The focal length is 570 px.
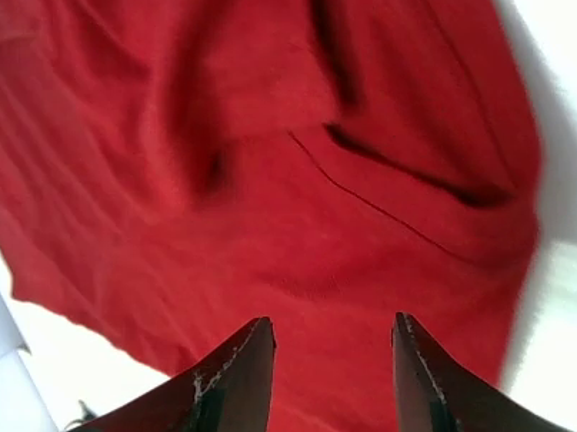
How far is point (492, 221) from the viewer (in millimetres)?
157

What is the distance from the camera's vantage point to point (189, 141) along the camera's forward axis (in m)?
0.238

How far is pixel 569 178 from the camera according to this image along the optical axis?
0.468 feet

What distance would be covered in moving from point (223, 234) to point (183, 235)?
38mm

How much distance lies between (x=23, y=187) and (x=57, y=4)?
23.0 centimetres

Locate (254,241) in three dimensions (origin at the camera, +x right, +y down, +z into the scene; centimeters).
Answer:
(-1.5, 1.2, 25.8)

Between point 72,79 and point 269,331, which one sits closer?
point 269,331

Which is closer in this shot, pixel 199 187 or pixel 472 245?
pixel 472 245

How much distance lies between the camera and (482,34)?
0.140 metres

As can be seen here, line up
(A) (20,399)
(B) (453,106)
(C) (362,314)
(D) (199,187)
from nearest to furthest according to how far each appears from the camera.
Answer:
(B) (453,106)
(C) (362,314)
(D) (199,187)
(A) (20,399)

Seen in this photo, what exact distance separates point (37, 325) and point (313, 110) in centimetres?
61.9

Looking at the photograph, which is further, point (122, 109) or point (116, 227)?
point (116, 227)

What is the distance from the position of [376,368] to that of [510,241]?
0.328ft

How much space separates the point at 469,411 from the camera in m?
0.080

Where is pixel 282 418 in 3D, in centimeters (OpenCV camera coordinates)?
(-0.4, 11.6, 31.8)

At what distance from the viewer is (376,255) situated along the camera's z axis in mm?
202

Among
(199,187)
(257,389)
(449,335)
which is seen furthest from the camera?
(199,187)

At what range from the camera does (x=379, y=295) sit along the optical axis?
0.683 ft

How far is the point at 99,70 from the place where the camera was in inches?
10.70

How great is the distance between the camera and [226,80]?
213 mm

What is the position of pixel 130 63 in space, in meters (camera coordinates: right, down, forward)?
(-0.068, -0.066, 0.260)

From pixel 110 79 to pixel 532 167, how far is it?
0.646ft

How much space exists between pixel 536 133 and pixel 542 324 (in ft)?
0.207
